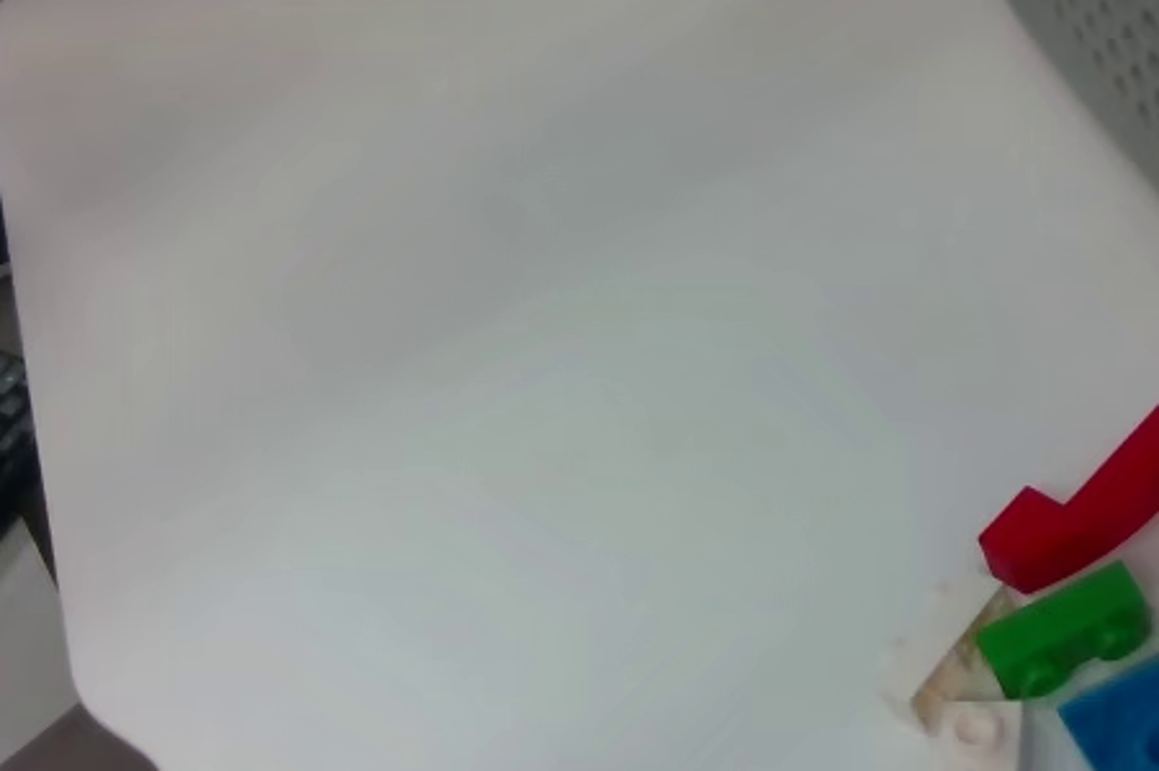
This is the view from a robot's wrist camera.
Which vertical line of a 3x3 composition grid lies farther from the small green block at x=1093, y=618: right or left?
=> Left.
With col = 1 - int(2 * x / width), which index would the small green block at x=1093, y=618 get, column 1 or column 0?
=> Column 0.
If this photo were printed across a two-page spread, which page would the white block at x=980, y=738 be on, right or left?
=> Right.
